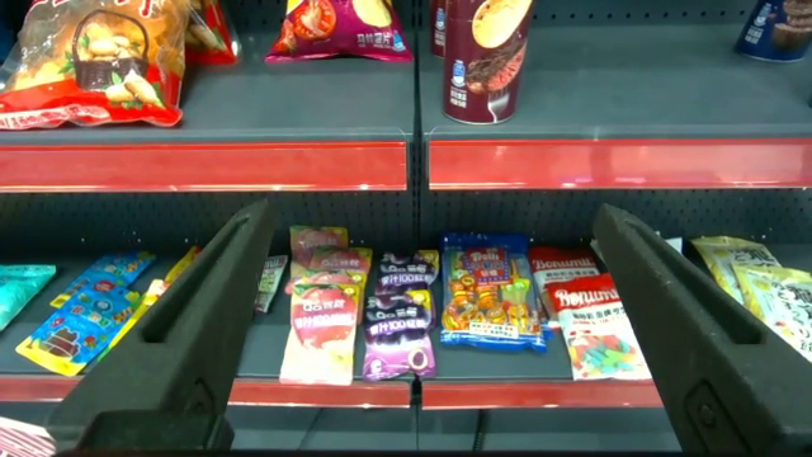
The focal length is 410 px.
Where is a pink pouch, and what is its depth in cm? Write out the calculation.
Location: (331, 27)
Endpoints: (280, 31), (401, 29)
Span in the image = sqrt((401 - 280)**2 + (31 - 29)**2) = 121 px
Actual span ~ 13.7 cm
Distance = focal length * actual span / span in the image = 410 * 13.7 / 121 = 46.4 cm
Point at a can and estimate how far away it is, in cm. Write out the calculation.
Location: (486, 23)
Endpoints: (445, 59), (523, 63)
Span in the image = sqrt((523 - 445)**2 + (63 - 59)**2) = 78 px
Actual span ~ 6.2 cm
Distance = focal length * actual span / span in the image = 410 * 6.2 / 78 = 32.6 cm
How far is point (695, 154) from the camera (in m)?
0.327
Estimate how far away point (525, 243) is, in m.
0.777
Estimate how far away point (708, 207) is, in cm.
77.9
